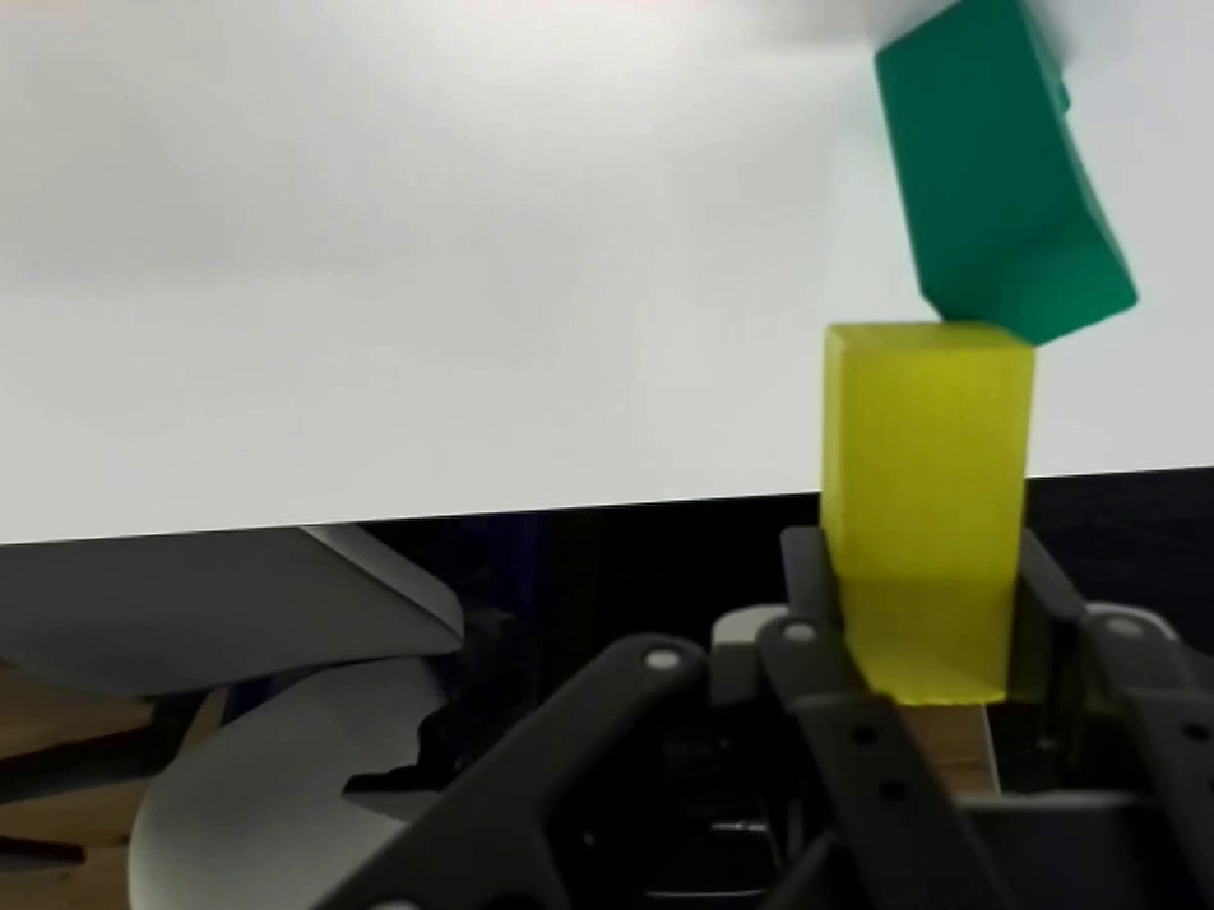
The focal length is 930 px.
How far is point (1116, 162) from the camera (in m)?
0.217
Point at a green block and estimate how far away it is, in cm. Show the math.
Pixel: (977, 166)
Edge pixels: (903, 206), (1075, 146)
Apparent span = sqrt((1075 - 903)**2 + (206 - 146)**2) = 182 px
Real span ~ 3.0 cm
Depth = focal length * real span / apparent span = 930 * 3.0 / 182 = 15.3 cm
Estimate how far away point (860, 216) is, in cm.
22.7
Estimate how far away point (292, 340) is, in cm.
25.4
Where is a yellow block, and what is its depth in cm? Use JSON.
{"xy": [935, 484], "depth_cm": 14.4}
